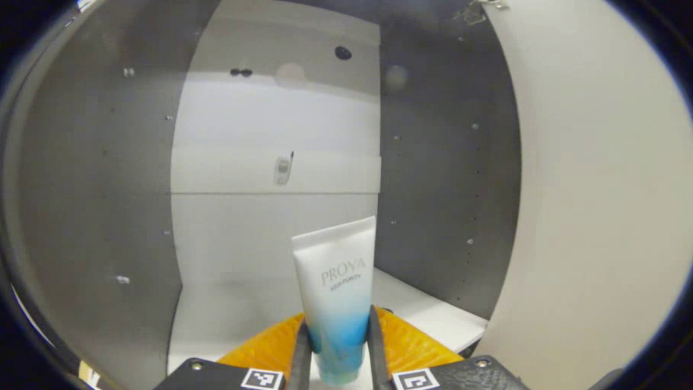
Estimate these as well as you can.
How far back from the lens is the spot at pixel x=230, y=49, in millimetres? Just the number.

272

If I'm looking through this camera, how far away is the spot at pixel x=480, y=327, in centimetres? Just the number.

19.8

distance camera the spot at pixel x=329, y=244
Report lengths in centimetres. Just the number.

9.7

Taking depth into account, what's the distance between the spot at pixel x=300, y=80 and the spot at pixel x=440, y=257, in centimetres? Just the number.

34.9

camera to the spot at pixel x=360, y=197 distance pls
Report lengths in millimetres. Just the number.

387

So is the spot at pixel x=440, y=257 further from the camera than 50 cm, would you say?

no

